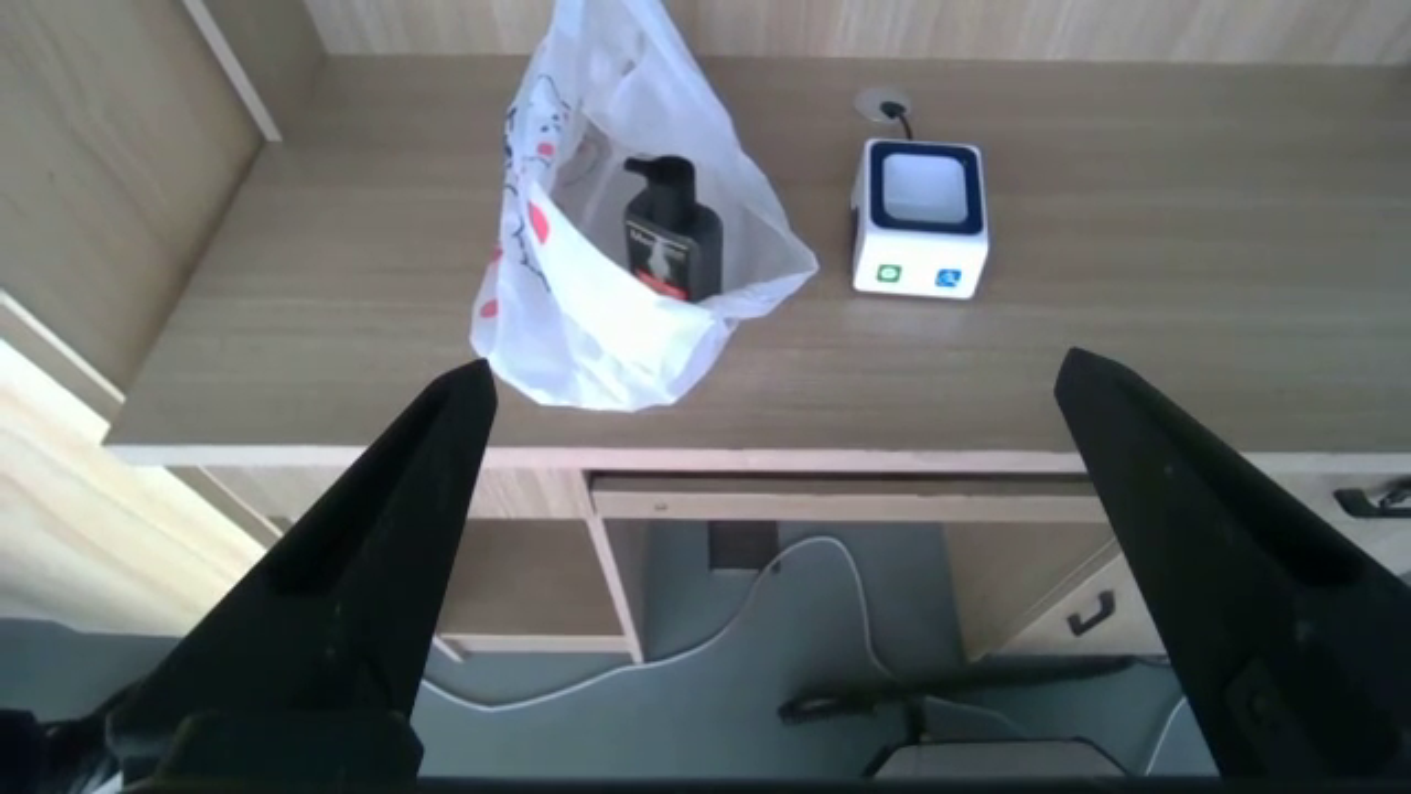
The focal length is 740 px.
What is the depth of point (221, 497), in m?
0.687
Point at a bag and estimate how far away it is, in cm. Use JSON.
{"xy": [596, 342], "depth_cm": 47.5}
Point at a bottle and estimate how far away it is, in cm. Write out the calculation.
Position in the image: (673, 223)
Opposite edges: (627, 229), (722, 229)
Span in pixels = 722 - 627 = 95 px
Actual span ~ 6.5 cm
Distance from the camera = focal length * actual span / span in pixels = 740 * 6.5 / 95 = 50.6 cm
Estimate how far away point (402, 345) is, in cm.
56.2
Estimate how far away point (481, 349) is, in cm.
50.2
